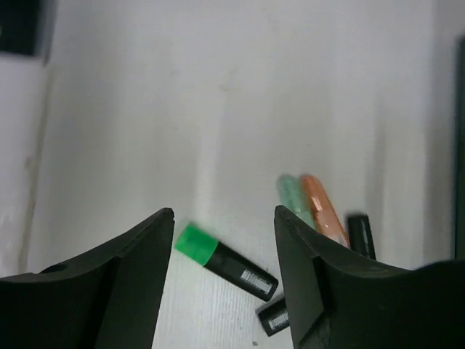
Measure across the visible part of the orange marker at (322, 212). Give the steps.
Physical size ≈ 2.2 cm
Opposite edges: (314, 217), (333, 207)
Size in pixels = √((333 − 314)² + (217 − 207)²) = 21 px
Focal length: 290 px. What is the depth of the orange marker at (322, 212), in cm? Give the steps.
Distance from the camera = focal length × physical size ÷ size in pixels = 290 × 2.2 ÷ 21 = 30.4 cm
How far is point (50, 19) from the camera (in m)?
0.257
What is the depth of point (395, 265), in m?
0.314
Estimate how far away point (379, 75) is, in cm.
33.3
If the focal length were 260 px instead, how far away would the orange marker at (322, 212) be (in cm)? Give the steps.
Distance from the camera = focal length × physical size ÷ size in pixels = 260 × 2.2 ÷ 21 = 27.2 cm
